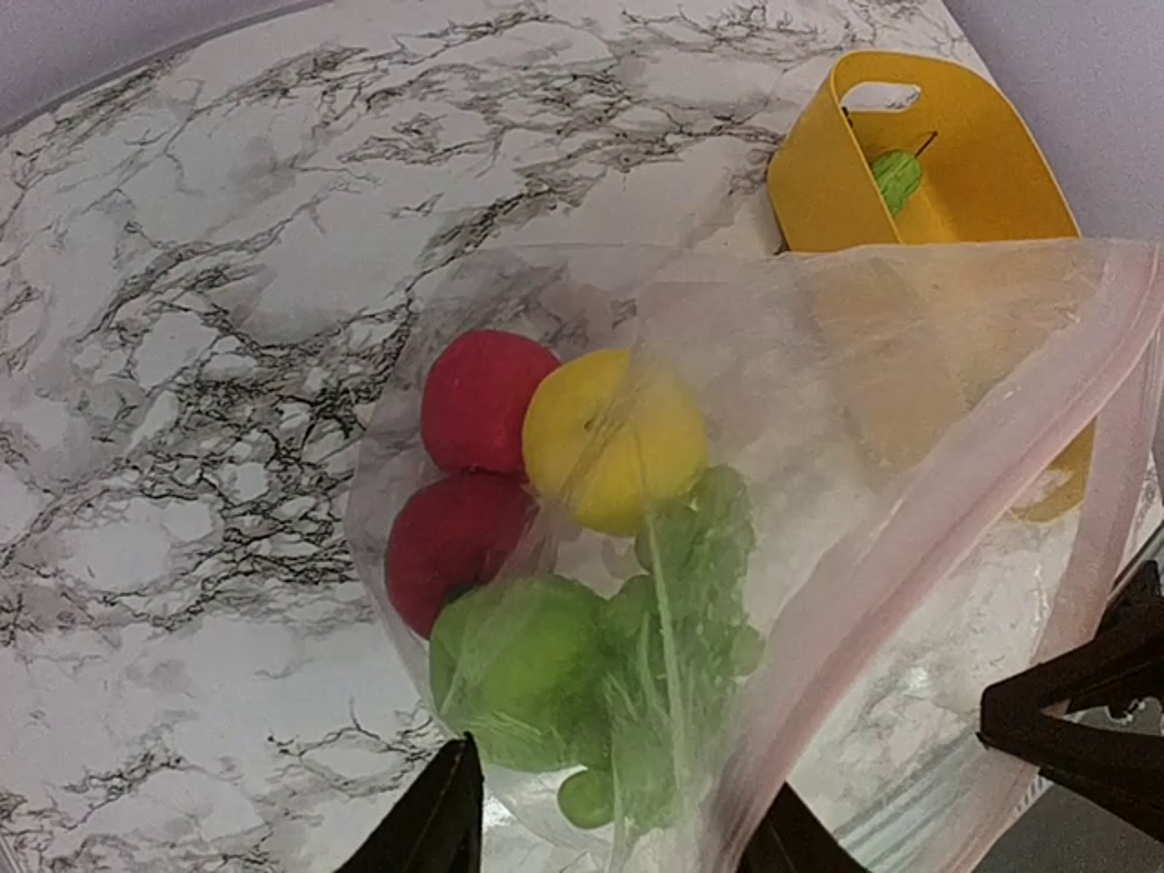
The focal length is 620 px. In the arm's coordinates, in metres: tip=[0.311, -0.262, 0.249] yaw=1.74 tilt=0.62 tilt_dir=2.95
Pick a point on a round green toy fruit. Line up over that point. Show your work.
Round green toy fruit: pixel (515, 646)
Going straight down, the gripper lands at: (524, 658)
Error right in the image: about -0.002 m
Error up in the image: about 0.003 m
Image right, in the arm's axes = (cos(yaw), sin(yaw)) = (cos(1.74), sin(1.74)) = (-0.168, 0.986)
Image up, in the arm's axes = (-sin(yaw), cos(yaw)) = (-0.986, -0.168)
Move = error right * image right + error up * image up = -0.002 * (-0.168, 0.986) + 0.003 * (-0.986, -0.168) = (-0.003, -0.002) m
New position = tip + move = (0.311, -0.262) + (-0.003, -0.002) = (0.308, -0.264) m
Length of the move = sqrt((-0.003)^2 + (-0.002)^2) = 0.004 m
Already lined up (within 0.02 m)? 0.004 < 0.02, so yes
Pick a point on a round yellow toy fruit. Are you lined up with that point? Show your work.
Round yellow toy fruit: pixel (604, 450)
Going straight down, the gripper lands at: (524, 658)
Error right in the image: about 0.034 m
Error up in the image: about 0.072 m
Image right, in the arm's axes = (cos(yaw), sin(yaw)) = (cos(1.74), sin(1.74)) = (-0.168, 0.986)
Image up, in the arm's axes = (-sin(yaw), cos(yaw)) = (-0.986, -0.168)
Move = error right * image right + error up * image up = 0.034 * (-0.168, 0.986) + 0.072 * (-0.986, -0.168) = (-0.077, 0.021) m
New position = tip + move = (0.311, -0.262) + (-0.077, 0.021) = (0.234, -0.241) m
Length of the move = sqrt((-0.077)^2 + 0.021^2) = 0.080 m
Lined up (within 0.02 m)? 0.080 >= 0.02, so no
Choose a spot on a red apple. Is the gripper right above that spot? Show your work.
Red apple: pixel (482, 382)
Going straight down, the gripper lands at: (524, 658)
Error right in the image: about -0.009 m
Error up in the image: about 0.109 m
Image right, in the arm's axes = (cos(yaw), sin(yaw)) = (cos(1.74), sin(1.74)) = (-0.168, 0.986)
Image up, in the arm's axes = (-sin(yaw), cos(yaw)) = (-0.986, -0.168)
Move = error right * image right + error up * image up = -0.009 * (-0.168, 0.986) + 0.109 * (-0.986, -0.168) = (-0.106, -0.027) m
New position = tip + move = (0.311, -0.262) + (-0.106, -0.027) = (0.205, -0.289) m
Length of the move = sqrt((-0.106)^2 + (-0.027)^2) = 0.109 m
Lined up (within 0.02 m)? 0.109 >= 0.02, so no
